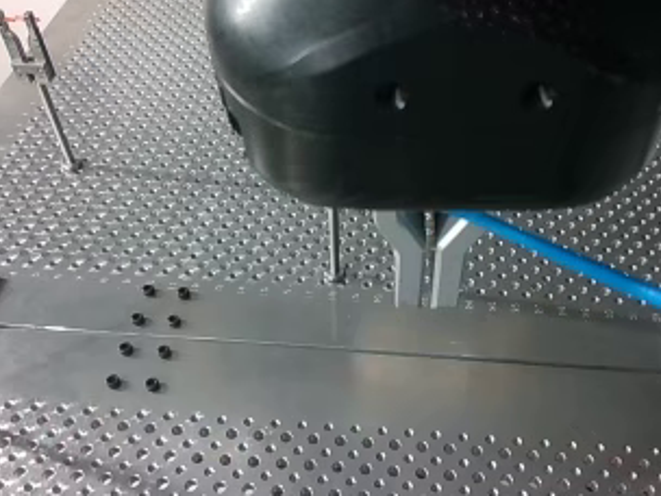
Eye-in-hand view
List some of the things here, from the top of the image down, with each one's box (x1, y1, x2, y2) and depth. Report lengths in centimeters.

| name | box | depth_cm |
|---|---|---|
| metal post | [37, 83, 83, 172] | 67.8 |
| metal post | [326, 207, 344, 283] | 58.7 |

